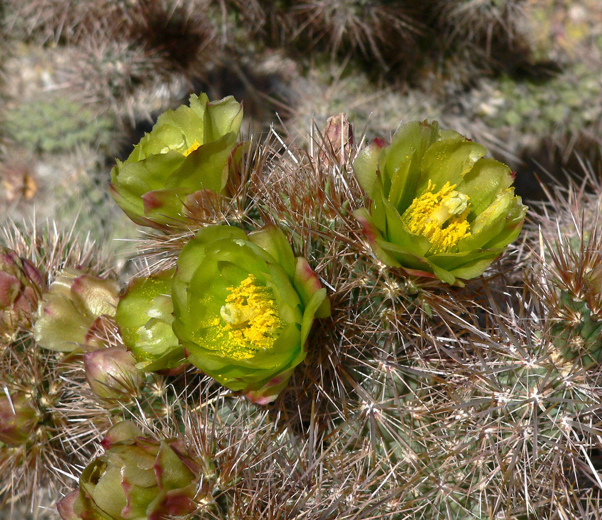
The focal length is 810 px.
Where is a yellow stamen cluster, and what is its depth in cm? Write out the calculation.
Pixel: (248, 320)
Edge pixels: (239, 358), (256, 279)
Span in the image = √((256 - 239)² + (358 - 279)²) = 81 px
Physical span ≈ 2.4 cm
Depth = focal length × physical span / span in the image = 810 × 2.4 / 81 = 24.0 cm
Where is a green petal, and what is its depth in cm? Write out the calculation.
Pixel: (407, 160)
Edge pixels: (394, 207), (419, 121)
Span in the image = √((419 - 394)² + (207 - 121)²) = 90 px
Physical span ≈ 2.6 cm
Depth = focal length × physical span / span in the image = 810 × 2.6 / 90 = 23.4 cm
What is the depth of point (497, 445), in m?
0.25
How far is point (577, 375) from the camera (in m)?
0.25
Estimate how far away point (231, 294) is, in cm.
23.8
